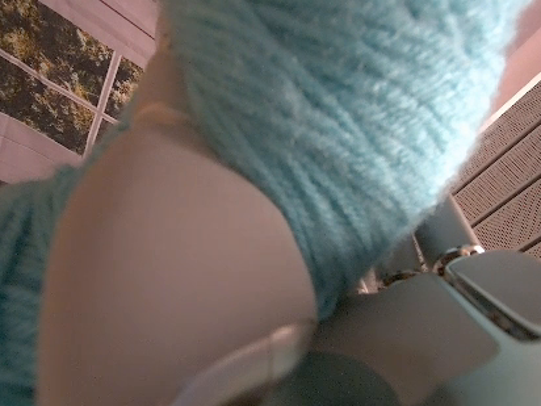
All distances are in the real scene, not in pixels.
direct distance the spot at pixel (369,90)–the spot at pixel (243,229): 41 mm
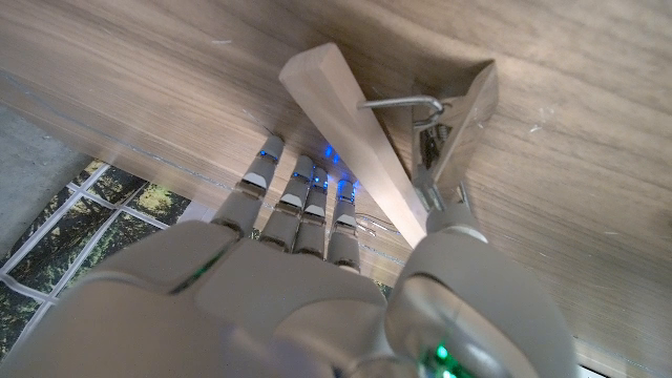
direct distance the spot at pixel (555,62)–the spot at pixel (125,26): 174 mm
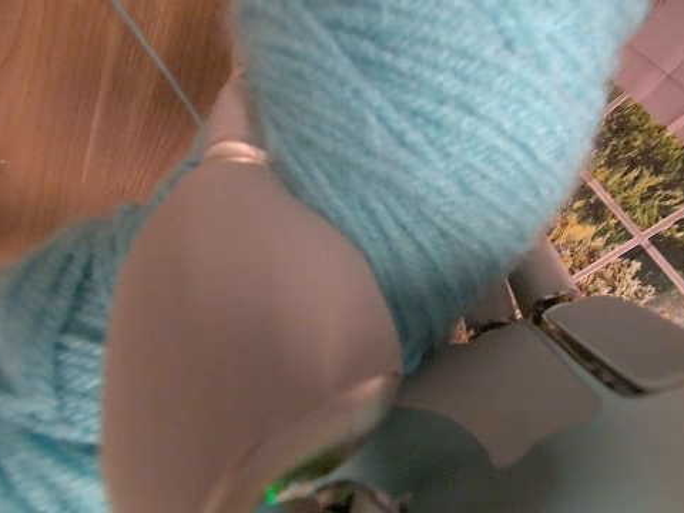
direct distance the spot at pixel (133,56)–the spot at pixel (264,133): 358 mm
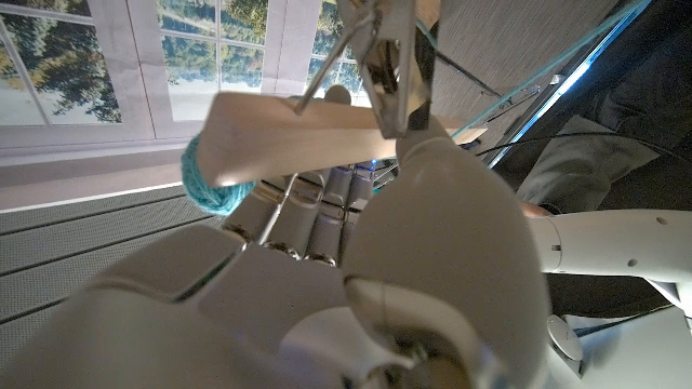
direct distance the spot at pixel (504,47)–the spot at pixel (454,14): 437 mm
